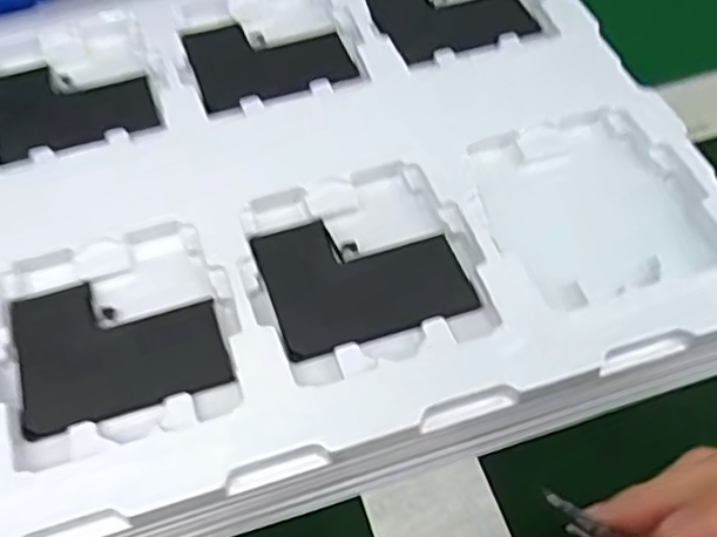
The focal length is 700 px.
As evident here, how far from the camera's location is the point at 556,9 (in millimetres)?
369

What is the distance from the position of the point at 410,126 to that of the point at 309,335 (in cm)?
11.5

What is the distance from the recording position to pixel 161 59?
0.342 meters

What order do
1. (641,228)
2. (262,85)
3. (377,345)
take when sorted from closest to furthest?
(377,345)
(641,228)
(262,85)

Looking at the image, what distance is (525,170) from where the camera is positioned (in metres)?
0.315

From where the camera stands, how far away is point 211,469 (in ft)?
0.758

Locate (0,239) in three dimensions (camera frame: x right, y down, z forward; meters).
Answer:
(-0.150, -0.012, 0.281)

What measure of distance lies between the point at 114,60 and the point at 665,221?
27.2 cm

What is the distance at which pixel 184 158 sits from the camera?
0.310m

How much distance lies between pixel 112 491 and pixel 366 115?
198 millimetres

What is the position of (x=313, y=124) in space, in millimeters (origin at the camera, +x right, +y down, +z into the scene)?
(-21, -66, 323)

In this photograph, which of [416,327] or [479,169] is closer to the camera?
[416,327]

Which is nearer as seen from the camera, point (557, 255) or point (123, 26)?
point (557, 255)

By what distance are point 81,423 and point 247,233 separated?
10.0 cm

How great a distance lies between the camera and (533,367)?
25.9 cm

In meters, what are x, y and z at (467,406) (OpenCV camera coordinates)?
(0.038, 0.049, 0.250)

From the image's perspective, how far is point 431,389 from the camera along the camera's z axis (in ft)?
0.821

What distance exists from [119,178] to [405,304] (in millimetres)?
139

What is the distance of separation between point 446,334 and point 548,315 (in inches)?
1.56

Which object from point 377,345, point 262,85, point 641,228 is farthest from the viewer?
point 262,85

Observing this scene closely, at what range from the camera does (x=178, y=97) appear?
32.8 centimetres

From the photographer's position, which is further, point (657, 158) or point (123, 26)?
point (123, 26)

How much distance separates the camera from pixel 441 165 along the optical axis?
0.311 meters
